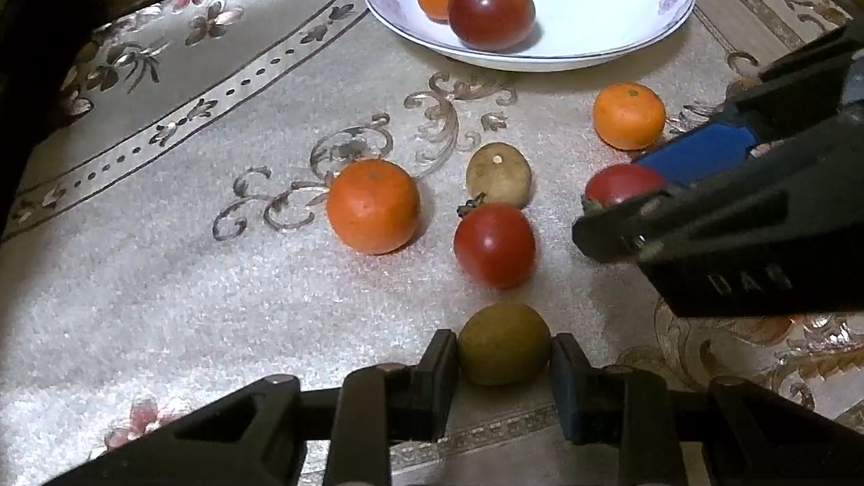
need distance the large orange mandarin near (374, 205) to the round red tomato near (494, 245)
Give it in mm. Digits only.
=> 43
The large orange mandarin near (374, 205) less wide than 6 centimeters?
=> yes
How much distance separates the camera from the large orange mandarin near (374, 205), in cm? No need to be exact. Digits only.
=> 17
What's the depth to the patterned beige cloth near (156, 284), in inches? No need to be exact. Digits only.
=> 7
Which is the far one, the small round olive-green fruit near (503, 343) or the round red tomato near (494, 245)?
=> round red tomato
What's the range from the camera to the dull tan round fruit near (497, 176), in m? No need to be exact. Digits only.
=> 0.18
